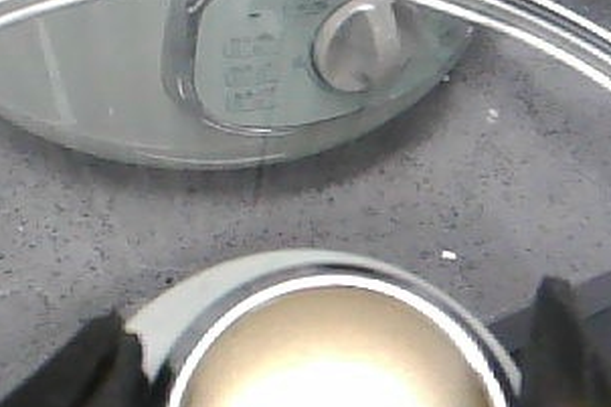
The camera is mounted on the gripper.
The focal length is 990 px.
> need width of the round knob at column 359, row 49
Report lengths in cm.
From the image, the width of the round knob at column 359, row 49 is estimated at 3.0 cm.
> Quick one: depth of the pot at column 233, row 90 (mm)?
Along the camera's viewing axis, the pot at column 233, row 90 is 323 mm out.
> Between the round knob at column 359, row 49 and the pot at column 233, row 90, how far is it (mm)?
The straight-line distance between the pot at column 233, row 90 and the round knob at column 359, row 49 is 43 mm.
